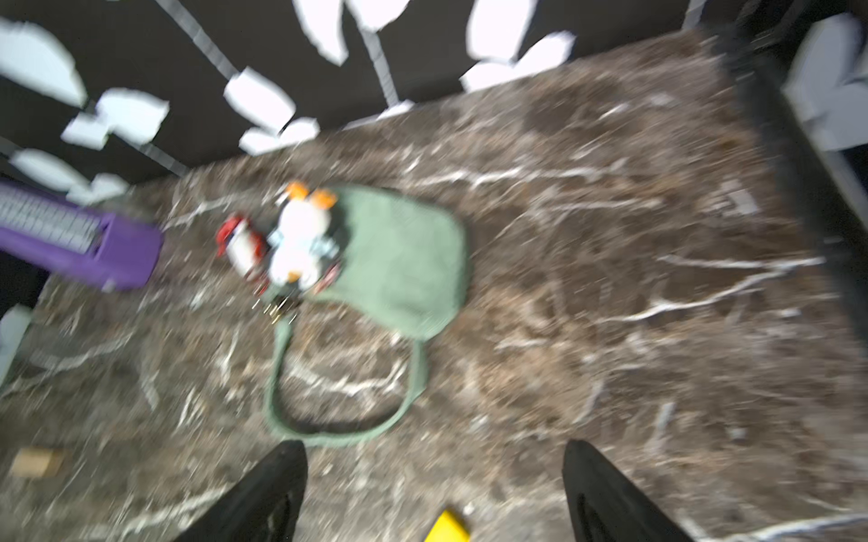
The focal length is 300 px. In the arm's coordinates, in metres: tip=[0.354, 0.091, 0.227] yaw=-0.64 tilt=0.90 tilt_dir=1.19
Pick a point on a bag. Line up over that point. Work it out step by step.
Bag: at (402, 281)
Where the gripper would land: (501, 427)
Offset right in the picture ≈ -0.098 m
Offset up in the picture ≈ 0.140 m
Picture right, in the arm's axes = (cos(yaw), sin(yaw)) = (cos(-0.64), sin(-0.64)) = (0.802, -0.597)
Picture up, in the arm's axes = (-sin(yaw), cos(yaw)) = (0.597, 0.802)
Move = offset right · picture right + offset up · picture up = -0.098 · (0.802, -0.597) + 0.140 · (0.597, 0.802) = (0.005, 0.171) m
Goal = tip + move = (0.354, 0.091) + (0.005, 0.171) = (0.359, 0.262) m
Length of the move = √(0.005² + 0.171²) = 0.171 m
Lined up before the move (within 0.02 m)? 0.171 ≥ 0.02, so no
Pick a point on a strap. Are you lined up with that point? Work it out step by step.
Strap: at (314, 439)
Where the gripper would land: (501, 427)
Offset right in the picture ≈ -0.199 m
Offset up in the picture ≈ -0.015 m
Picture right, in the arm's axes = (cos(yaw), sin(yaw)) = (cos(-0.64), sin(-0.64)) = (0.802, -0.597)
Picture up, in the arm's axes = (-sin(yaw), cos(yaw)) = (0.597, 0.802)
Move = offset right · picture right + offset up · picture up = -0.199 · (0.802, -0.597) + (-0.015) · (0.597, 0.802) = (-0.169, 0.107) m
Goal = tip + move = (0.354, 0.091) + (-0.169, 0.107) = (0.185, 0.198) m
Length of the move = √((-0.169)² + 0.107²) = 0.200 m
Lined up (within 0.02 m)? 0.200 ≥ 0.02, so no
